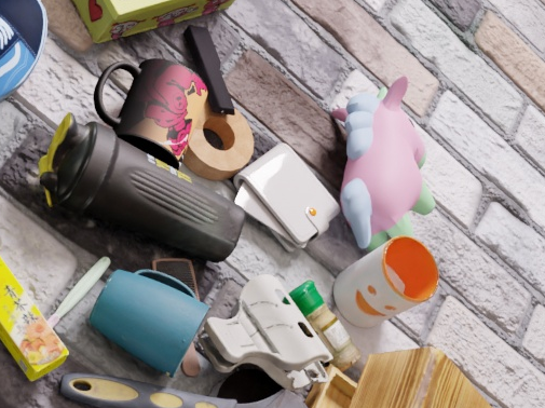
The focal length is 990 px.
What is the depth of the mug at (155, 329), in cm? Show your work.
Edge pixels: (98, 294), (192, 343)
Actual size across the line of sight: about 11.0 cm
Apparent size = sqrt((192 - 98)^2 + (343 - 294)^2) = 106 px
Distance = focal length * actual size / apparent size = 990 * 11.0 / 106 = 102.7 cm
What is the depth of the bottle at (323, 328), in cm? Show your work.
Edge pixels: (299, 285), (351, 366)
Actual size across the line of sight: about 11.3 cm
Apparent size = sqrt((351 - 299)^2 + (366 - 285)^2) = 96 px
Distance = focal length * actual size / apparent size = 990 * 11.3 / 96 = 116.5 cm
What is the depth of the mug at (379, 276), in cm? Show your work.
Edge pixels: (334, 308), (434, 258)
Actual size across the line of sight: about 13.3 cm
Apparent size = sqrt((434 - 334)^2 + (308 - 258)^2) = 112 px
Distance = focal length * actual size / apparent size = 990 * 13.3 / 112 = 117.6 cm
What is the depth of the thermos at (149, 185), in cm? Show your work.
Edge pixels: (42, 156), (243, 227)
Actual size across the line of sight: about 22.7 cm
Apparent size = sqrt((243 - 42)^2 + (227 - 156)^2) = 213 px
Distance = focal length * actual size / apparent size = 990 * 22.7 / 213 = 105.5 cm
